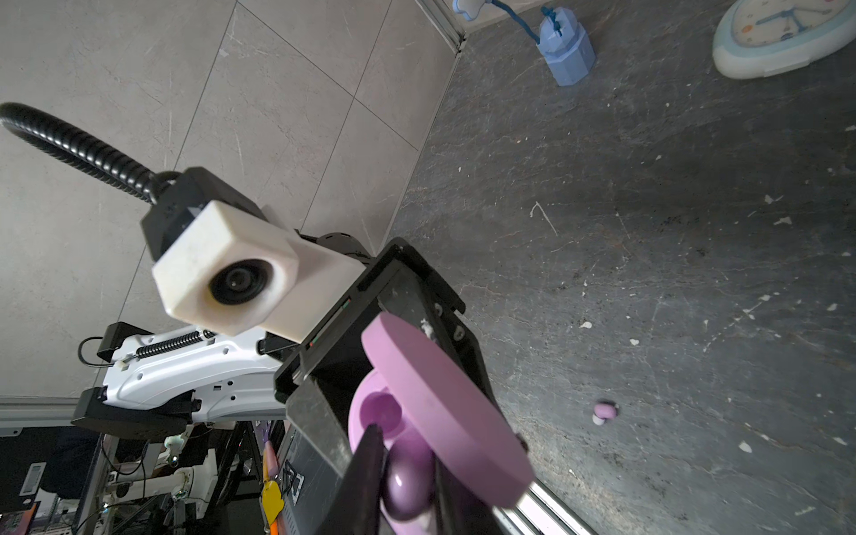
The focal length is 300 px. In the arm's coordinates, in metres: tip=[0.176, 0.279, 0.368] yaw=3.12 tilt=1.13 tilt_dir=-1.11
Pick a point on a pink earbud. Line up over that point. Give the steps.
Pink earbud: at (407, 482)
Spot straight below the gripper: (406, 439)
Error right in the image ≈ 0.004 m
Error up in the image ≈ -0.010 m
Image right, in the arm's axes = (cos(yaw), sin(yaw)) = (cos(3.12), sin(3.12)) = (-1.000, 0.022)
Image up, in the arm's axes = (-sin(yaw), cos(yaw)) = (-0.022, -1.000)
Move = error right × image right + error up × image up = 0.004 × (-1.000, 0.022) + (-0.010) × (-0.022, -1.000) = (-0.004, 0.010) m
New position = tip + move = (0.176, 0.279) + (-0.004, 0.010) = (0.172, 0.289) m
Distance to move = √((-0.004)² + 0.010²) = 0.011 m
Lined up before the move (within 0.02 m)? 0.011 < 0.02, so yes
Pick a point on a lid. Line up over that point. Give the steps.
Lid: at (440, 417)
Spot straight below the gripper: (406, 439)
Error right in the image ≈ 0.027 m
Error up in the image ≈ 0.006 m
Image right, in the arm's axes = (cos(yaw), sin(yaw)) = (cos(3.12), sin(3.12)) = (-1.000, 0.022)
Image up, in the arm's axes = (-sin(yaw), cos(yaw)) = (-0.022, -1.000)
Move = error right × image right + error up × image up = 0.027 × (-1.000, 0.022) + 0.006 × (-0.022, -1.000) = (-0.027, -0.005) m
New position = tip + move = (0.176, 0.279) + (-0.027, -0.005) = (0.149, 0.274) m
Distance to move = √((-0.027)² + (-0.005)²) = 0.027 m
Lined up before the move (within 0.02 m)? 0.027 ≥ 0.02, so no
